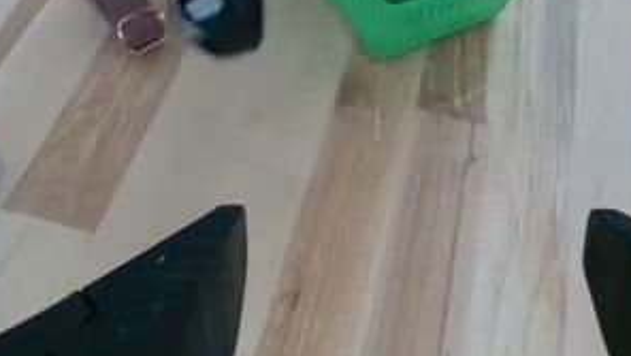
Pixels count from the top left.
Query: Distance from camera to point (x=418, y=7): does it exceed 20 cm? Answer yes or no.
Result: Yes.
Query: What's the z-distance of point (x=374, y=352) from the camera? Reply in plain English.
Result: The camera is separated from point (x=374, y=352) by 30.6 cm.
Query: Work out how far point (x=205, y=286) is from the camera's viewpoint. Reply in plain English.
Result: The estimated depth of point (x=205, y=286) from the camera is 8.6 cm.
